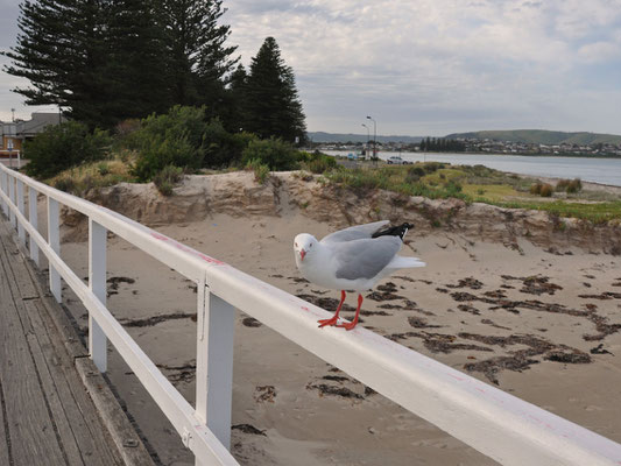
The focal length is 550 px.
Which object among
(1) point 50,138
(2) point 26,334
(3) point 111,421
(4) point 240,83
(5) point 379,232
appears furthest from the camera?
(4) point 240,83

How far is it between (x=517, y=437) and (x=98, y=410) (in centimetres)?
258

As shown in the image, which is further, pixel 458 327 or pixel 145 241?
pixel 458 327

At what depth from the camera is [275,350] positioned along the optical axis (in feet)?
19.9

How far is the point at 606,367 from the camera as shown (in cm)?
649

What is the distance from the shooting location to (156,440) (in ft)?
11.3

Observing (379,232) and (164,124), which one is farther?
(164,124)

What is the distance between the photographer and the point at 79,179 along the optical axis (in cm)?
1233

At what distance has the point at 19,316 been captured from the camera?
462cm

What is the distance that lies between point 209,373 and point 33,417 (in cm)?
163

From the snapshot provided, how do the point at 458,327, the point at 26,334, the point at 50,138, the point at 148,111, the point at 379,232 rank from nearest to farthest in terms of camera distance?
the point at 379,232 < the point at 26,334 < the point at 458,327 < the point at 50,138 < the point at 148,111

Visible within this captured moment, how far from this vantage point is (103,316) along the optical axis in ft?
10.1

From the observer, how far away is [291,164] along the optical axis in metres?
17.5

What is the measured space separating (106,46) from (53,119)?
161 ft

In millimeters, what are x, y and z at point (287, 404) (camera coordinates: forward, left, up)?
(4794, 203, -1500)

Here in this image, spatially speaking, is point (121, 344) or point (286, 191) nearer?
point (121, 344)

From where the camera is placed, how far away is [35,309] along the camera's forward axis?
4822 mm

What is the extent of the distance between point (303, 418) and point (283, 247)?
23.0 ft

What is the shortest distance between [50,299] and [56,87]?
36972 millimetres

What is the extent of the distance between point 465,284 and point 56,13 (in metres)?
36.0

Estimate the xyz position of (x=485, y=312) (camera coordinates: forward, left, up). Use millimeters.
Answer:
(8540, -2722, -1243)

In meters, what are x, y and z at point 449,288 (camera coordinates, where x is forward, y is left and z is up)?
(9.92, -2.51, -1.00)

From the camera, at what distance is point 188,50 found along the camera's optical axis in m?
41.0
